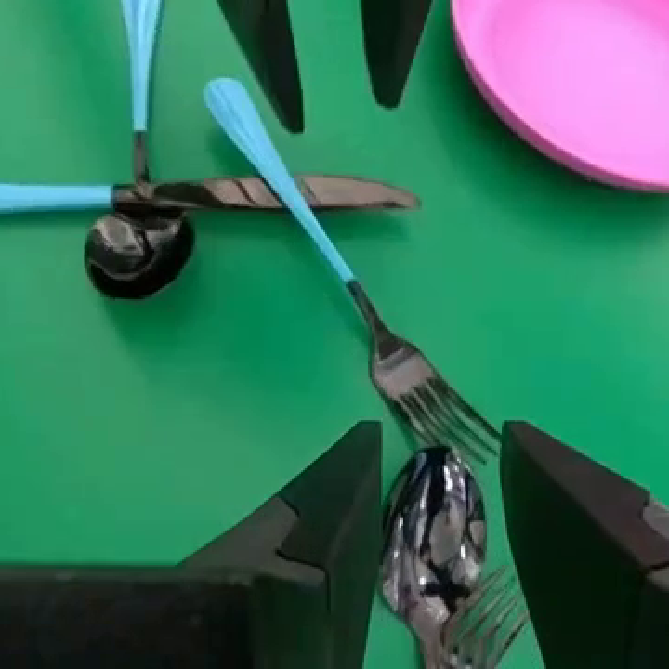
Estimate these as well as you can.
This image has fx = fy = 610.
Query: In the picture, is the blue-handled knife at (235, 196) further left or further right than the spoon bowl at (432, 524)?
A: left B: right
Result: A: left
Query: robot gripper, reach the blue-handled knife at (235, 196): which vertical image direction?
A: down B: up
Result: B: up
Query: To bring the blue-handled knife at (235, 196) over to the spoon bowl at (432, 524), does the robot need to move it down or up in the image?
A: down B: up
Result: A: down
